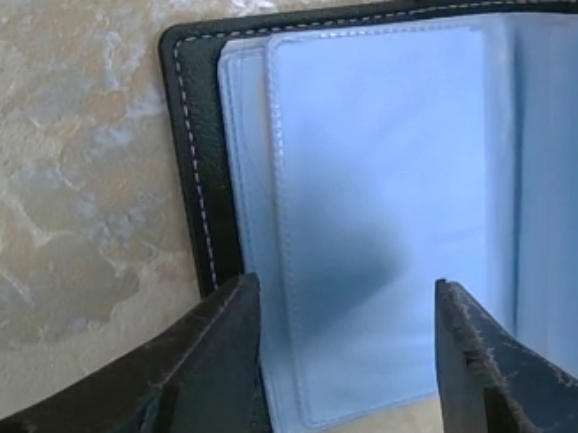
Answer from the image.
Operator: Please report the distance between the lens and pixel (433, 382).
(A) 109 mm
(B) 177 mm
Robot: (B)
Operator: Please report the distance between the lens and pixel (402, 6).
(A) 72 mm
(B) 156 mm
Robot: (B)
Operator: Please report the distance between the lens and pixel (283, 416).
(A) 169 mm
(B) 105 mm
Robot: (A)
